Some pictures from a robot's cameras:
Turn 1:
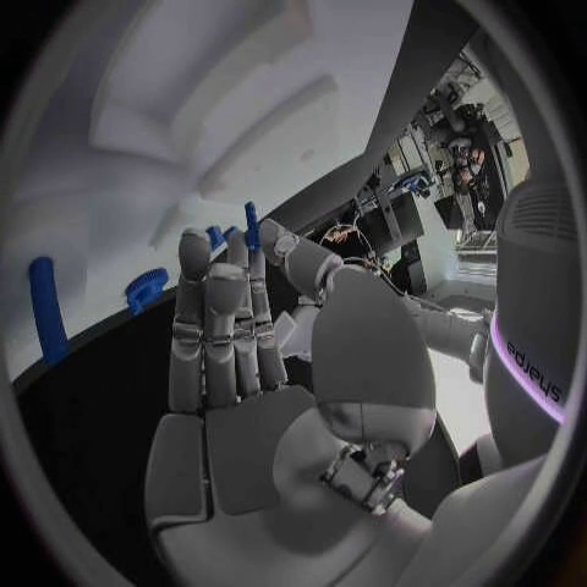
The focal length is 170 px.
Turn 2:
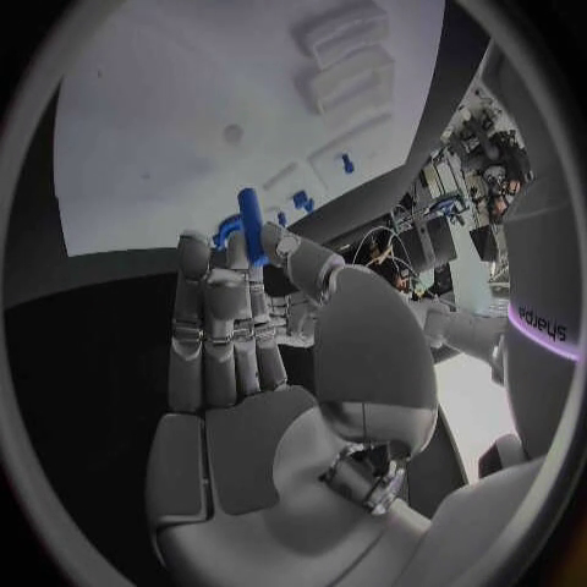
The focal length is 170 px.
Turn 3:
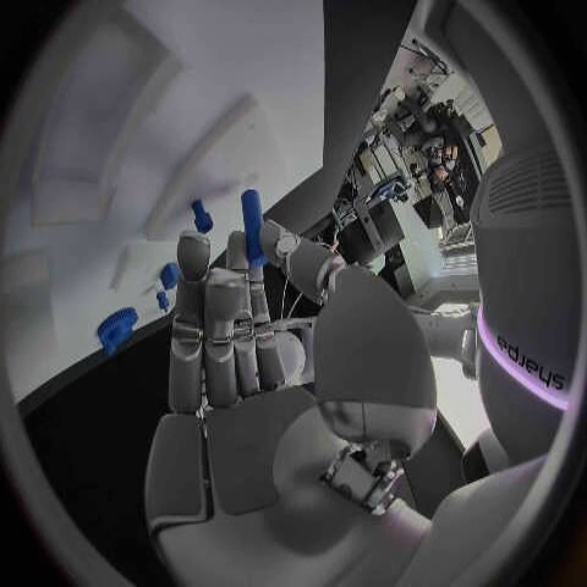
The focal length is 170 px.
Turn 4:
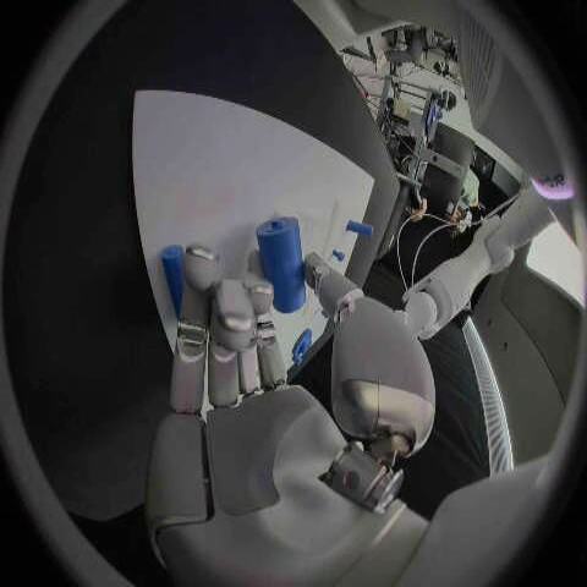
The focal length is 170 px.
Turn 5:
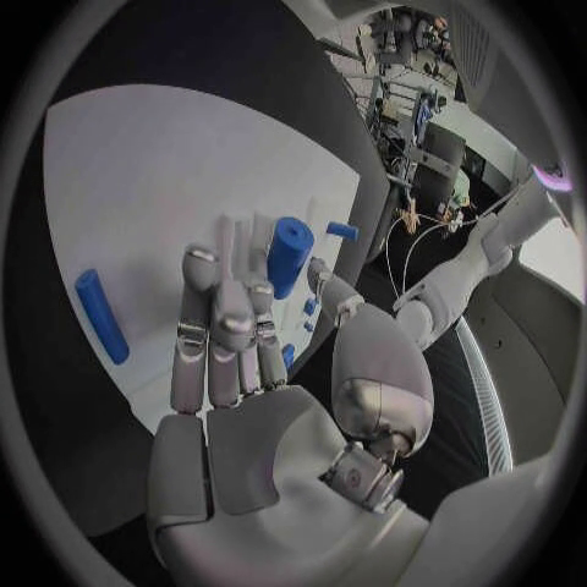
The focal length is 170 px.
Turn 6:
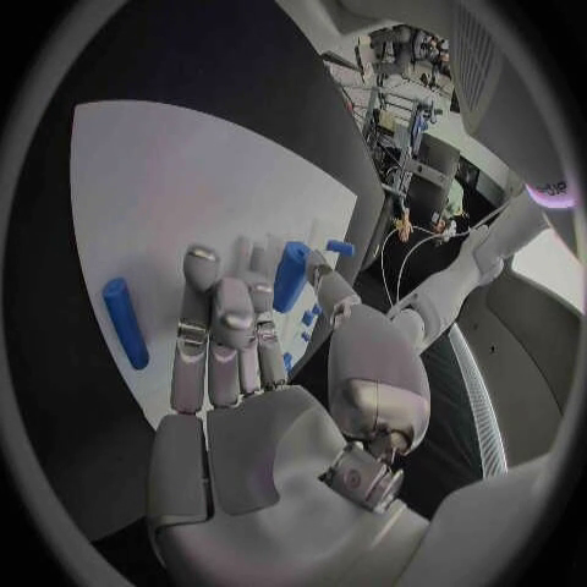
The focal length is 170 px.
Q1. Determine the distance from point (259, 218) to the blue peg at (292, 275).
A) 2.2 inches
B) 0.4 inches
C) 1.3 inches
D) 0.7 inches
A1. A) 2.2 inches

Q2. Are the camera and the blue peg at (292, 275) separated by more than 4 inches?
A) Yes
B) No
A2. A) Yes

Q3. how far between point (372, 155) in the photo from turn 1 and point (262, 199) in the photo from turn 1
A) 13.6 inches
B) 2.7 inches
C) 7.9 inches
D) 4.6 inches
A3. C) 7.9 inches

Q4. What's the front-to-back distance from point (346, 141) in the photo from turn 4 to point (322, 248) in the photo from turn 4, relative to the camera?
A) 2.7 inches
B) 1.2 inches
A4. A) 2.7 inches

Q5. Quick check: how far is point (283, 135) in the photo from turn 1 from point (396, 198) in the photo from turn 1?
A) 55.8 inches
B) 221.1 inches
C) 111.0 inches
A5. A) 55.8 inches

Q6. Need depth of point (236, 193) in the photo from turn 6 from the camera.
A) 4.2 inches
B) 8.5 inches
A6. A) 4.2 inches

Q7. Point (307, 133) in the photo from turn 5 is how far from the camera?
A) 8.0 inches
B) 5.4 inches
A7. B) 5.4 inches

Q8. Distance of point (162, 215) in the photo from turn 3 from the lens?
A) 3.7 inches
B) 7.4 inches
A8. A) 3.7 inches

